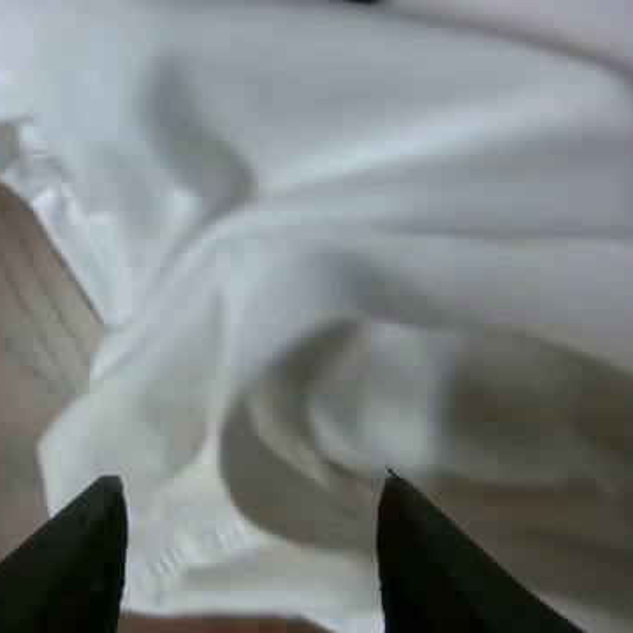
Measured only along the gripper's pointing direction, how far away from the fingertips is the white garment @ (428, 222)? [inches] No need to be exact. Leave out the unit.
3
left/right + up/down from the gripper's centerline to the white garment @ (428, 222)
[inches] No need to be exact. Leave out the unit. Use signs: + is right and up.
+2, +1
